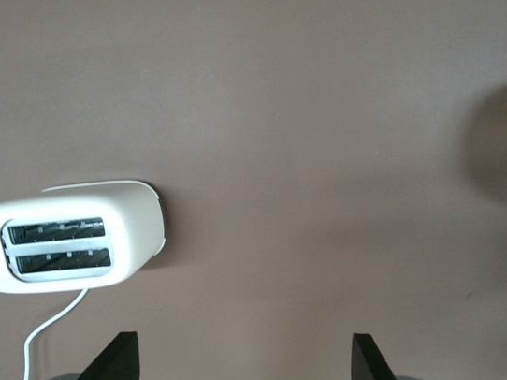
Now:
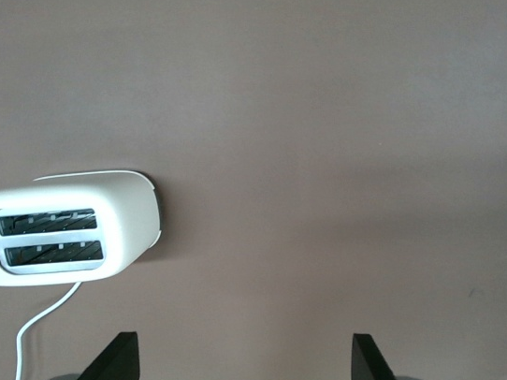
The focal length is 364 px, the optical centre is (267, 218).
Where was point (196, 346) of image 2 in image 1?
[200, 351]
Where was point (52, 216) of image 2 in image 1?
[61, 225]
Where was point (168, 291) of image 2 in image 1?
[172, 297]
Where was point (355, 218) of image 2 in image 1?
[353, 224]
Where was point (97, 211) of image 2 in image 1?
[105, 220]
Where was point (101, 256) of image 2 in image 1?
[109, 263]
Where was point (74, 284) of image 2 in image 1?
[81, 290]
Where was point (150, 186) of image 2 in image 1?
[154, 196]
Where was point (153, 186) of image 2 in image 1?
[158, 196]
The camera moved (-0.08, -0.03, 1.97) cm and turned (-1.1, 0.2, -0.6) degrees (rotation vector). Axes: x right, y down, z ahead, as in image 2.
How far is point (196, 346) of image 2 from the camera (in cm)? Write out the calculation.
Same point in image 1: (200, 351)
Lens distortion: small
Without the rotation = (200, 351) rotated by (1.1, -0.2, 0.6) degrees = (198, 343)
Disparity in y = 343 - 346 = -3 px, too small to triangulate
Depth ≈ 67.1 cm
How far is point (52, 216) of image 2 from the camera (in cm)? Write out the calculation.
Same point in image 1: (61, 225)
Lens distortion: small
Without the rotation = (61, 225) rotated by (1.1, -0.2, 0.6) degrees = (59, 216)
Disparity in x = 59 - 52 = 7 px, too small to triangulate
Depth ≈ 50.4 cm
